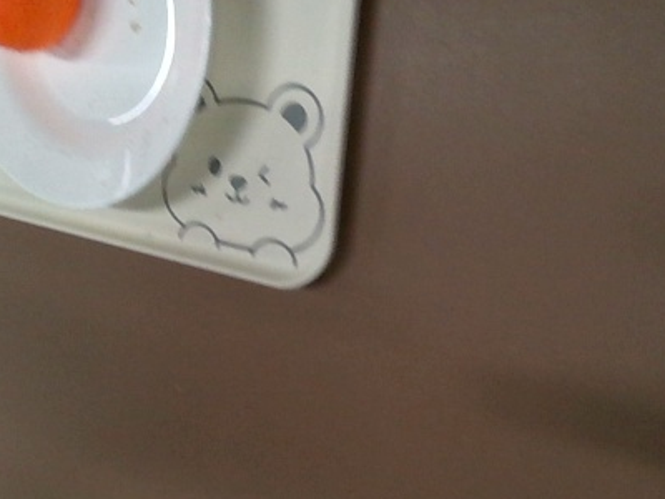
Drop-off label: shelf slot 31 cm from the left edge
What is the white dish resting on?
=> The white dish is resting on a cream-coloured tray.
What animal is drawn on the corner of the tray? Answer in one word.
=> Bear
Which is nearer to the camera, would you say: the spot at pixel 52,488 or the spot at pixel 306,343?
=> The nearer one is the spot at pixel 306,343.
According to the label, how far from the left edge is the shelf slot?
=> 31 cm
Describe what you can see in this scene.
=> A cream tray with rounded corners sits on a plain brown surface, with a cartoon drawn near one corner. A white dish on the tray holds something bright orange, only partly in view. The rest of the surface is mostly empty.
From where this photo was taken, how far away is the plate near 98,127 in centimeters?
=> Roughly 42.9 cm.
How far away does the spot at pixel 275,127 sit from the point where this was shot in centimeters?
=> Somewhere near 36.5 cm.
